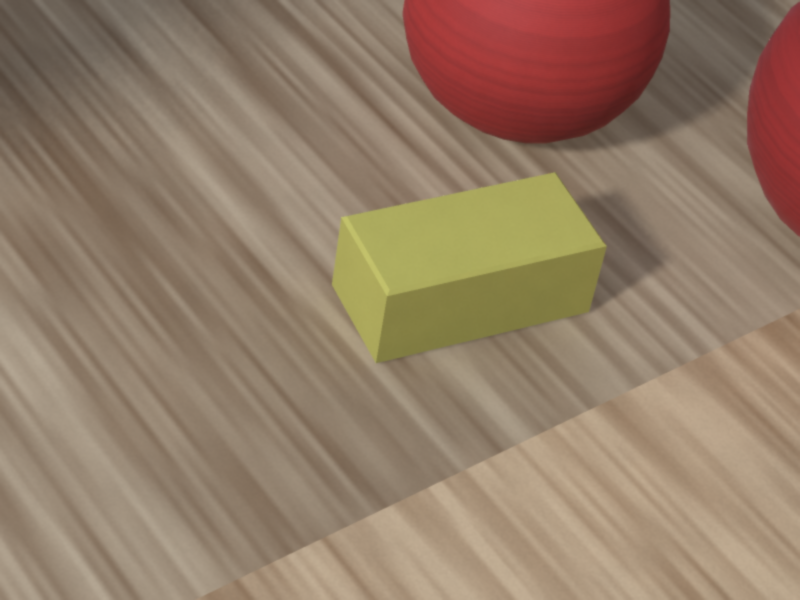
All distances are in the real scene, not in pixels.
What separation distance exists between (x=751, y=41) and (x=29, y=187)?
0.673ft

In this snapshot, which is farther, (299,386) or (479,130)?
(479,130)

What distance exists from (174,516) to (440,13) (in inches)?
5.56

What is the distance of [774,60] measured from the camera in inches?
18.23

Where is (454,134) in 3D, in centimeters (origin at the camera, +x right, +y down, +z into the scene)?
(1.4, -4.2, 50.9)

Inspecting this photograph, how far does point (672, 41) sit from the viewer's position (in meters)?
0.548

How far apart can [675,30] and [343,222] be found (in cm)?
14.7

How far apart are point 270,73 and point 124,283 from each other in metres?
0.086

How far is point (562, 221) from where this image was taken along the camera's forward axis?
17.94 inches

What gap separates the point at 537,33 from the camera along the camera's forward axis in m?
0.467

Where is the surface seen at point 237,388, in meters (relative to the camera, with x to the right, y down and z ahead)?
(-0.036, 0.019, 0.439)

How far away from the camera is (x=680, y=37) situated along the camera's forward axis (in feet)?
1.803

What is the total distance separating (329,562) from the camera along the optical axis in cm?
40.7

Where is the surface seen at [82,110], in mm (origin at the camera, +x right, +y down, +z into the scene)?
(-79, -47, 498)

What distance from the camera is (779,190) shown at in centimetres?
46.5

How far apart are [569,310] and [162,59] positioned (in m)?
0.130

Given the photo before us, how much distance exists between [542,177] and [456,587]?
0.352ft

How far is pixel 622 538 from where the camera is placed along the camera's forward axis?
42.1 cm

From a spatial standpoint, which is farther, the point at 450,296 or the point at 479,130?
the point at 479,130

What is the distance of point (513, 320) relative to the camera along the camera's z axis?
0.458 meters

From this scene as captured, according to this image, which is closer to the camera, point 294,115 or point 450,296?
point 450,296
